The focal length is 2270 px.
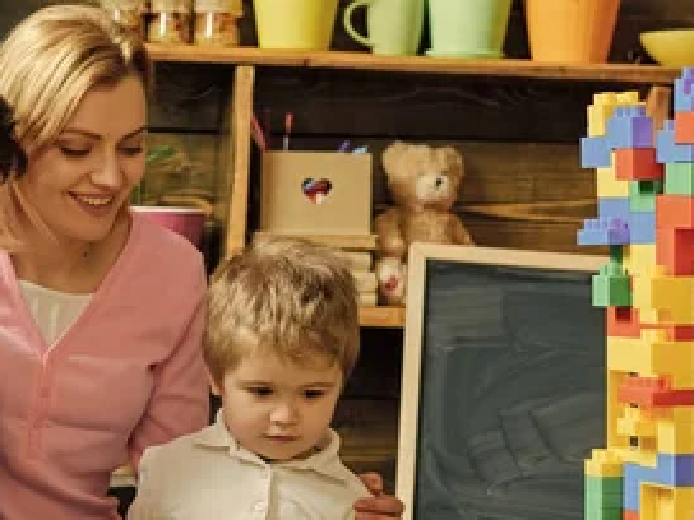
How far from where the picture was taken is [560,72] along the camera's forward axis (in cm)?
408

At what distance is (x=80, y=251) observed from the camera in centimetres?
287

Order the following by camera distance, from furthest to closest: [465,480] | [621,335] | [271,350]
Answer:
[465,480] → [271,350] → [621,335]

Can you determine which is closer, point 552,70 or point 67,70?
point 67,70

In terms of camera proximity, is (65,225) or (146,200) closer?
(65,225)

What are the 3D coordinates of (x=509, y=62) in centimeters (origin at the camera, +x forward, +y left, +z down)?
(405, -29, -35)

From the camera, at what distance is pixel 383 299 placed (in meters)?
4.10

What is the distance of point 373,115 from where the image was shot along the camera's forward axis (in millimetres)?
4269

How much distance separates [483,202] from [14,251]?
5.24 ft

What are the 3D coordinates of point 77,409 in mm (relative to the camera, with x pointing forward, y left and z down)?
(2804, 333, 185)

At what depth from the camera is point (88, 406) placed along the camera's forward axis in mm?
2810

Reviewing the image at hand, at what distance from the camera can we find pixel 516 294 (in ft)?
13.2

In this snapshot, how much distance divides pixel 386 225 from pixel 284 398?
1484 mm

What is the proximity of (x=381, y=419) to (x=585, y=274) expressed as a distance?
19.8 inches

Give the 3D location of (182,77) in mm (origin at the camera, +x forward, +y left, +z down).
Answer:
(4196, 304, -336)

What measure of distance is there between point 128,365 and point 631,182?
3.03 ft

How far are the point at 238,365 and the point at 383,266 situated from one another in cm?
144

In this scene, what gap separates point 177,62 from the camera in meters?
4.05

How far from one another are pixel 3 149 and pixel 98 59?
1.01 feet

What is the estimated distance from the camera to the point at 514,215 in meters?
4.30

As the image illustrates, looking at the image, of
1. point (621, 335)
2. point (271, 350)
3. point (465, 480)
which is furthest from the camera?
point (465, 480)

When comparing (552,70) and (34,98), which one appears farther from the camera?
(552,70)

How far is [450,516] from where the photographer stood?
3898 mm
